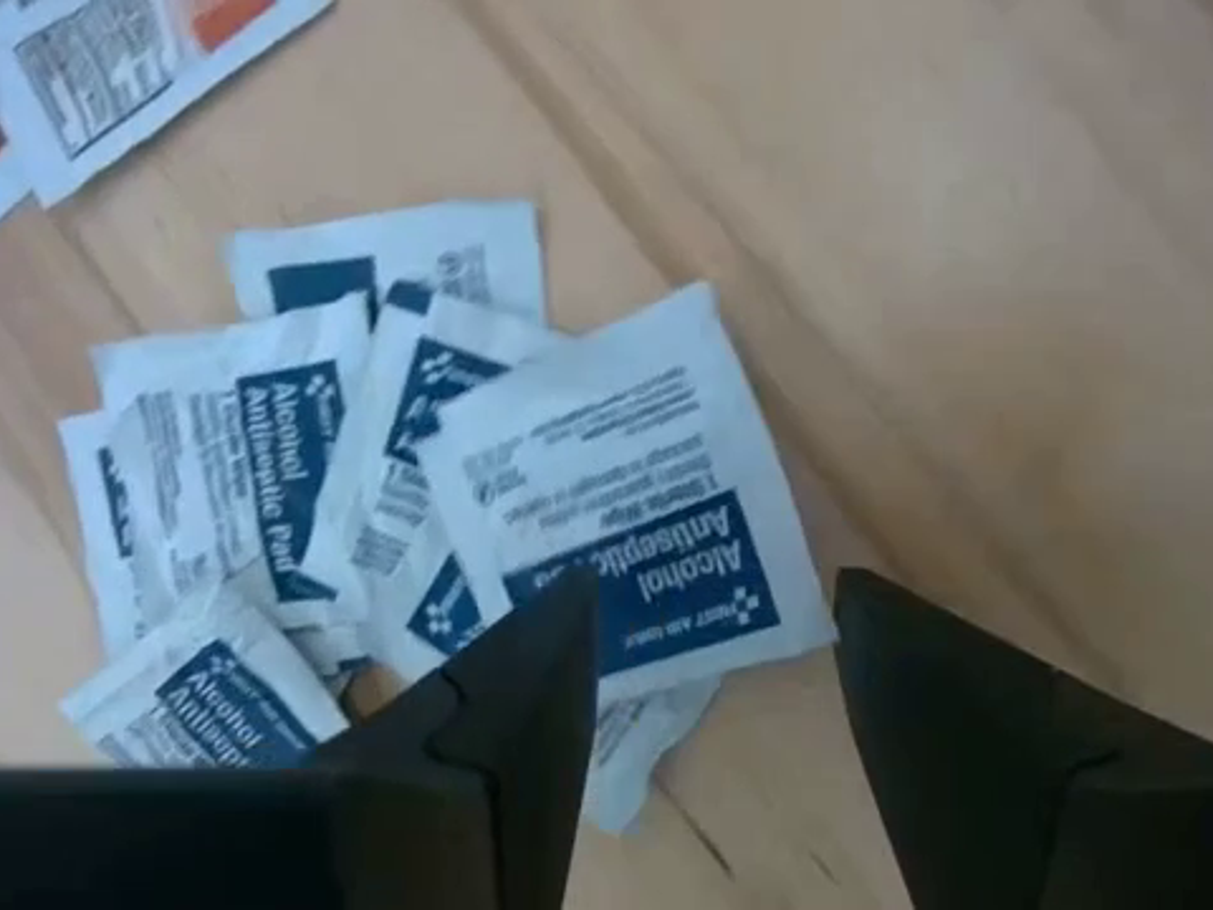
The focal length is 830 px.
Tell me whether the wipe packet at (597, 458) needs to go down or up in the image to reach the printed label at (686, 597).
down
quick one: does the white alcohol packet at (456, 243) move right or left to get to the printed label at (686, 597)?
right
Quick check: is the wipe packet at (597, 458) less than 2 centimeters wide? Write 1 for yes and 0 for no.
0
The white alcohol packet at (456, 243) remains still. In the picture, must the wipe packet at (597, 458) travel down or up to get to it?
up
